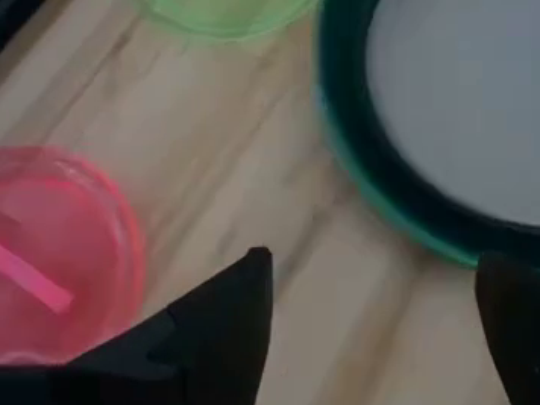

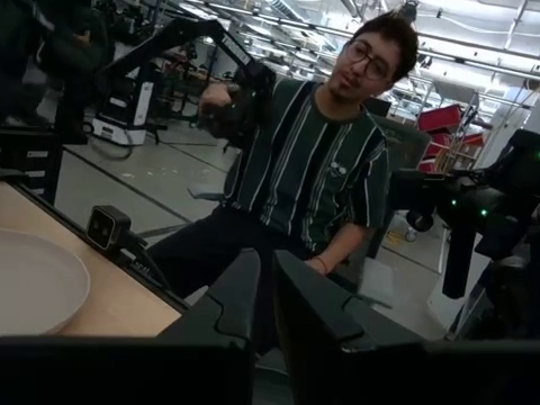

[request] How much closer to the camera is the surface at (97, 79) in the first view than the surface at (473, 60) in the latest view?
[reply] 382 cm.
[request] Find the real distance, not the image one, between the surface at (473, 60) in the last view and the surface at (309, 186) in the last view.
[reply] 416 cm.
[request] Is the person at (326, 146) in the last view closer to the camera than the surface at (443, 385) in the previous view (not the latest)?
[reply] No.
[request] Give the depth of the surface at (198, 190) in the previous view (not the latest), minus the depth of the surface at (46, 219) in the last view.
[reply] -17 cm.
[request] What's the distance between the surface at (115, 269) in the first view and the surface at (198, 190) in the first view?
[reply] 7 cm.
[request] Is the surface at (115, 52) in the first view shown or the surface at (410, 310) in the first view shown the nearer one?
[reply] The surface at (410, 310) in the first view shown.
